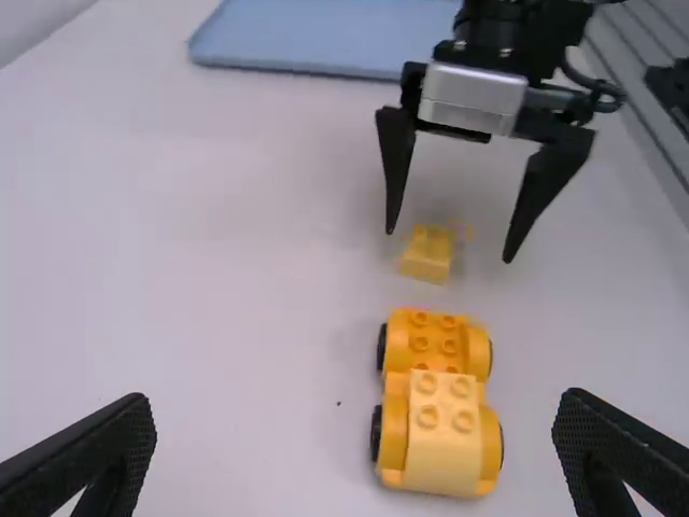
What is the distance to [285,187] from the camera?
0.34 meters

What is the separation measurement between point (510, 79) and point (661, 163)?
30.3 cm

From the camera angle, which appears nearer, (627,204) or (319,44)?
(627,204)

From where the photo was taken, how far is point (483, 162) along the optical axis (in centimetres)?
38.2

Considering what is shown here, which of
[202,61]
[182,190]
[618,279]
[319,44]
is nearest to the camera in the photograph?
[618,279]

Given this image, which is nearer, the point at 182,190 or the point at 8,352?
the point at 8,352

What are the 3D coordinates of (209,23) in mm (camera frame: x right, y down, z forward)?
(-184, -305, 531)

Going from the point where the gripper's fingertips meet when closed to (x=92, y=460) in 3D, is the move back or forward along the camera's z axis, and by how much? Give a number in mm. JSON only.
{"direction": "back", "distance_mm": 22}

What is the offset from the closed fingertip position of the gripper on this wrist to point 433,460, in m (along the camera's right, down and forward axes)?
(0.034, 0.051, 0.086)

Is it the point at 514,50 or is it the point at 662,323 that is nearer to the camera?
the point at 514,50

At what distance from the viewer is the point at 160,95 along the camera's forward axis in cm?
43.0

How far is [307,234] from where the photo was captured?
31.2 cm

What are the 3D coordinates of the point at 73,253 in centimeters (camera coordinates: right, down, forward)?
(-19.4, -0.6, 28.9)

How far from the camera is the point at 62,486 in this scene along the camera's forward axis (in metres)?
0.07

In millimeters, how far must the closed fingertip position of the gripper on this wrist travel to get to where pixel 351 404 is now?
142

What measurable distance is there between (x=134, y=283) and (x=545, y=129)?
26.5 cm

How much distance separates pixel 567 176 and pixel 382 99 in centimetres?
26.5

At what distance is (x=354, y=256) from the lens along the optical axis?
299 mm

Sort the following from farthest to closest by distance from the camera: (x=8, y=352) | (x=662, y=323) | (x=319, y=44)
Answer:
1. (x=319, y=44)
2. (x=662, y=323)
3. (x=8, y=352)

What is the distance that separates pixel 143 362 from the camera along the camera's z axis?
0.24 metres

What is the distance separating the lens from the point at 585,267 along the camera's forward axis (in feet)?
1.00

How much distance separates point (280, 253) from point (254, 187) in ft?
0.25

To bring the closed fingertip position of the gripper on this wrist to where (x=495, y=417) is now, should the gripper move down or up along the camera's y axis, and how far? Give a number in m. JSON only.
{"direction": "down", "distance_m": 0.039}

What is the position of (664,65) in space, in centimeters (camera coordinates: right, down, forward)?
(35.8, -22.7, 47.9)

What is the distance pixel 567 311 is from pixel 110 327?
291mm

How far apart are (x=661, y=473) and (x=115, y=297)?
285 mm

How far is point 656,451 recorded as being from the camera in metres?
0.07
